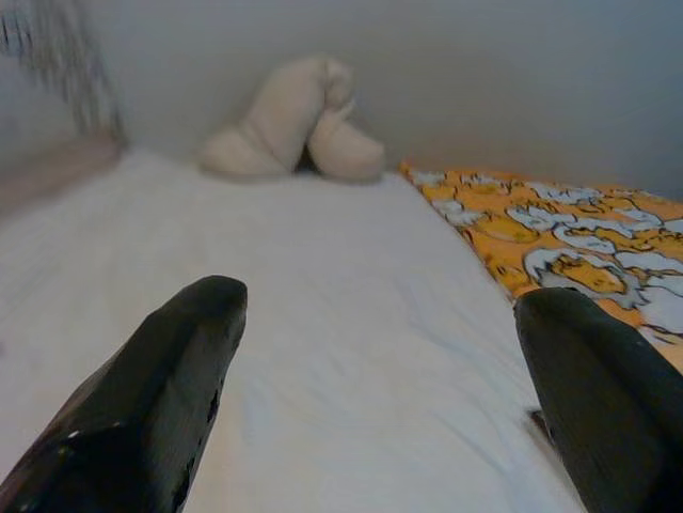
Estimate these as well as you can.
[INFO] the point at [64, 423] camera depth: 0.059 m
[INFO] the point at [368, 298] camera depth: 0.591 m
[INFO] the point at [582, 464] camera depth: 0.077 m
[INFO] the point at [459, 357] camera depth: 0.484 m
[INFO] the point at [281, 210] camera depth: 0.889 m
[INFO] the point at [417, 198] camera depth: 1.070 m
